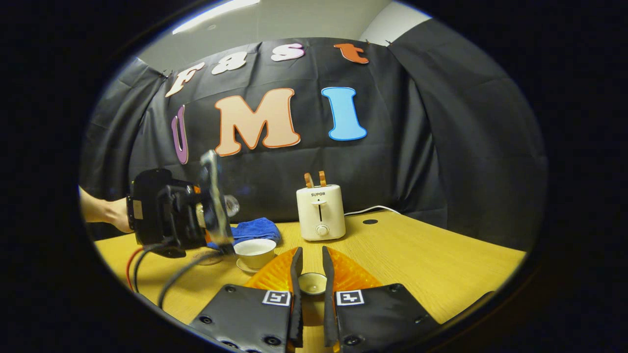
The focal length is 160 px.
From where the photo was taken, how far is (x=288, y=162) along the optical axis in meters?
0.62

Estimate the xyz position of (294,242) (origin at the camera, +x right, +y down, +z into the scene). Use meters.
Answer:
(-0.059, 0.205, 0.417)

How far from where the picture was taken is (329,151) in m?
0.63

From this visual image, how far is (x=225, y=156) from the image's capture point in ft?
1.92

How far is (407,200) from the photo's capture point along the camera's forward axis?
0.64 metres

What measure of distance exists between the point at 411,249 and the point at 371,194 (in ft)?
1.29

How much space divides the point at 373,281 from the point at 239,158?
0.65m

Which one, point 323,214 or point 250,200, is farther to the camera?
point 250,200

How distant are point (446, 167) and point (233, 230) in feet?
2.93

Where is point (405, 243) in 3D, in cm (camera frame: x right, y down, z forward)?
(21.2, 16.9, 29.4)

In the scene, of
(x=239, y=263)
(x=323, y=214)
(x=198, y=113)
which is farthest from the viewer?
(x=198, y=113)

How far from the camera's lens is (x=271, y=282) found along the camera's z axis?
2.97 inches

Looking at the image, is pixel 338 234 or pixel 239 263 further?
pixel 338 234

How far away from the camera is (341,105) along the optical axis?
24.33 inches

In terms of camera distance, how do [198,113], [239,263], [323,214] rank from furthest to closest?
[198,113]
[323,214]
[239,263]

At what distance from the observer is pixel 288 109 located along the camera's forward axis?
603 millimetres

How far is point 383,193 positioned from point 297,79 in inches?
28.68

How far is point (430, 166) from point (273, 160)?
70.8cm

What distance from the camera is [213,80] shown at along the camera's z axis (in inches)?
22.38

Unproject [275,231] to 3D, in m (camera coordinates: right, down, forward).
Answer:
(-0.116, 0.169, 0.429)

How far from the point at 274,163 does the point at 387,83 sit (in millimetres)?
741

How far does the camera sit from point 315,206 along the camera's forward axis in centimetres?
39.9
